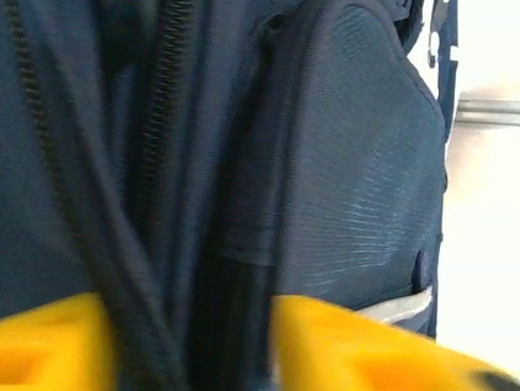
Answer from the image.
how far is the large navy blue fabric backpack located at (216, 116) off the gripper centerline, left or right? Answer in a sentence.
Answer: It's 0.4 cm right.
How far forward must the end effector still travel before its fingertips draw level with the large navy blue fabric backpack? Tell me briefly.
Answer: The large navy blue fabric backpack: 2.6 cm.
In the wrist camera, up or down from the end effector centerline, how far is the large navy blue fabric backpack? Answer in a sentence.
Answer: You need 3.2 cm up.
